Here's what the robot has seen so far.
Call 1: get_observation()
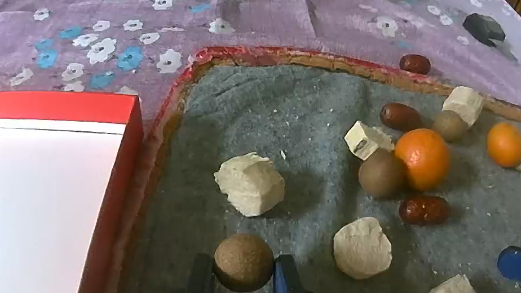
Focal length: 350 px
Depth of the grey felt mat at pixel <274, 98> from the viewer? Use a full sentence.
The distance from the camera to the grey felt mat at pixel <274, 98> is 21.2 centimetres.
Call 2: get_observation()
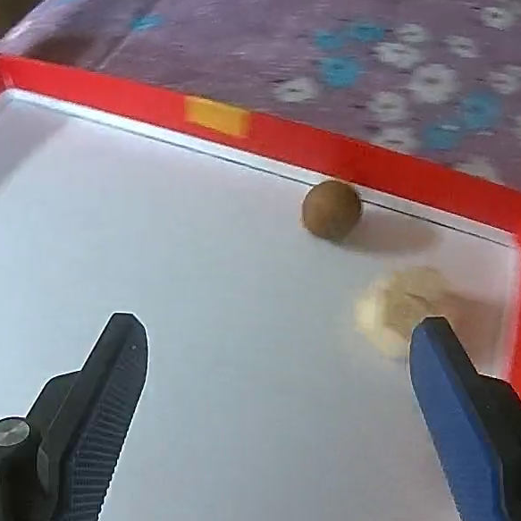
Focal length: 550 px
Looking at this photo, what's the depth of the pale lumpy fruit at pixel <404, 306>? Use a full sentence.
The pale lumpy fruit at pixel <404, 306> has a depth from the camera of 17.0 centimetres.
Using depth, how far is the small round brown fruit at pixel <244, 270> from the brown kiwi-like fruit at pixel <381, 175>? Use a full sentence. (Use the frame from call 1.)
As the crow flies, the small round brown fruit at pixel <244, 270> to the brown kiwi-like fruit at pixel <381, 175> is 9.4 centimetres.
